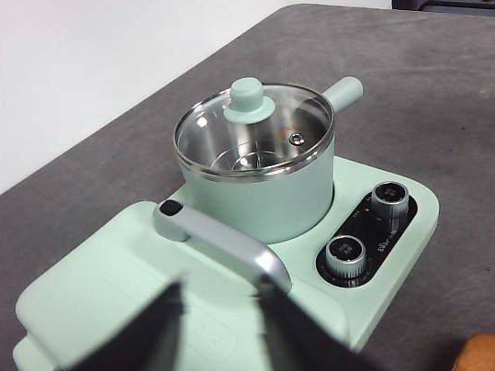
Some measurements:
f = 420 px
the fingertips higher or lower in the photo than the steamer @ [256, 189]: Lower.
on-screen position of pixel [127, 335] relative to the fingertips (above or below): Below.
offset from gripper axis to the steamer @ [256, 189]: 2.9 cm to the right; 5.6 cm down.
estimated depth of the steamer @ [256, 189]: 36.1 cm.
